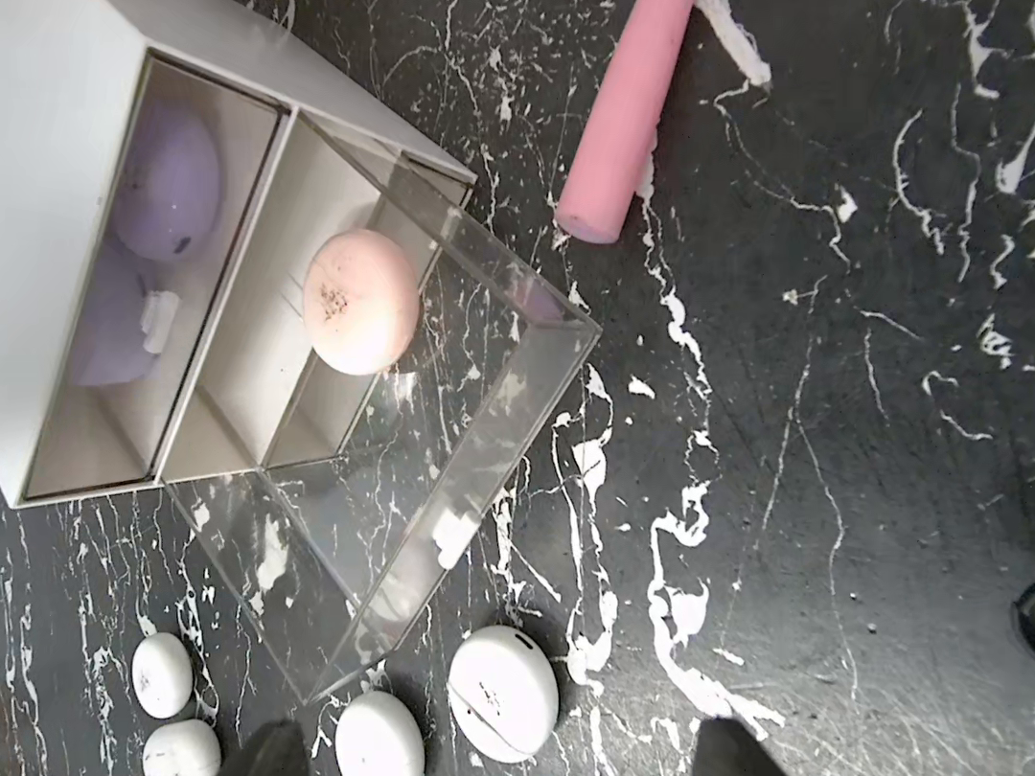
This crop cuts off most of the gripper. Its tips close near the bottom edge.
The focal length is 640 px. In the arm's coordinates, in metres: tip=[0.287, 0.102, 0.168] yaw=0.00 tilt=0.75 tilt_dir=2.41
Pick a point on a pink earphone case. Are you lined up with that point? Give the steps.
Pink earphone case: pixel (363, 300)
Where the gripper would land if lowered vertically: (759, 545)
Offset right in the image ≈ -0.119 m
Offset up in the image ≈ 0.079 m
Image right, in the arm's axes = (cos(yaw), sin(yaw)) = (cos(0.00), sin(0.00)) = (1.000, 0.000)
Image up, in the arm's axes = (-sin(yaw), cos(yaw)) = (0.000, 1.000)
Move = offset right × image right + offset up × image up = -0.119 × (1.000, 0.000) + 0.079 × (0.000, 1.000) = (-0.119, 0.079) m
Goal = tip + move = (0.287, 0.102) + (-0.119, 0.079) = (0.168, 0.181) m
Length of the move = √((-0.119)² + 0.079²) = 0.143 m
Lined up (within 0.02 m)? 0.143 ≥ 0.02, so no
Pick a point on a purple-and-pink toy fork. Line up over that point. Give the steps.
Purple-and-pink toy fork: pixel (636, 80)
Where the gripper would land if lowered vertically: (759, 545)
Offset right in the image ≈ -0.036 m
Offset up in the image ≈ 0.151 m
Image right, in the arm's axes = (cos(yaw), sin(yaw)) = (cos(0.00), sin(0.00)) = (1.000, 0.000)
Image up, in the arm's axes = (-sin(yaw), cos(yaw)) = (0.000, 1.000)
Move = offset right × image right + offset up × image up = -0.036 × (1.000, 0.000) + 0.151 × (0.000, 1.000) = (-0.036, 0.151) m
Goal = tip + move = (0.287, 0.102) + (-0.036, 0.151) = (0.251, 0.253) m
Length of the move = √((-0.036)² + 0.151²) = 0.155 m
Already lined up (within 0.02 m)? 0.155 ≥ 0.02, so no
